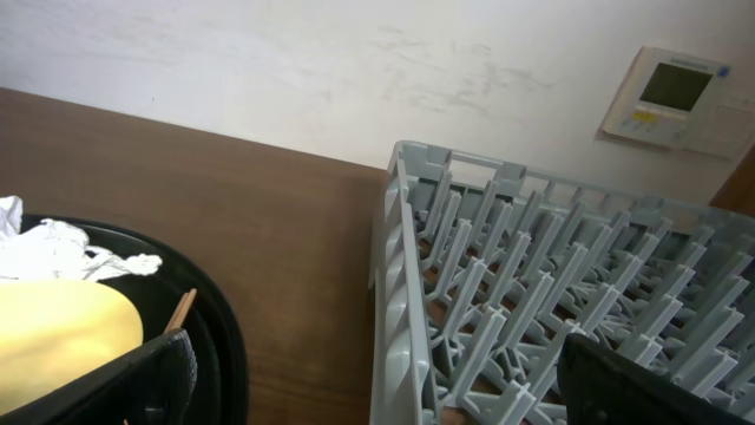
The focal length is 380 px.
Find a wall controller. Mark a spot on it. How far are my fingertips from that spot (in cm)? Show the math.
Where the fingertips would meet: at (373, 352), depth: about 9.5 cm
Wall controller: at (677, 111), depth: about 55.3 cm
Forward = object depth - fingertip depth = 55.3 - 9.5 = 45.8 cm
Right of the fingertips: about 44.4 cm
Down from the fingertips: about -18.1 cm
Distance = sqrt(forward^2 + right^2 + down^2) = sqrt(45.8^2 + 44.4^2 + (-18.1)^2) = 66.3 cm
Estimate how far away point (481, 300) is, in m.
0.376
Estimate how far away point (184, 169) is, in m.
0.492
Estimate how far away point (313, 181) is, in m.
0.538
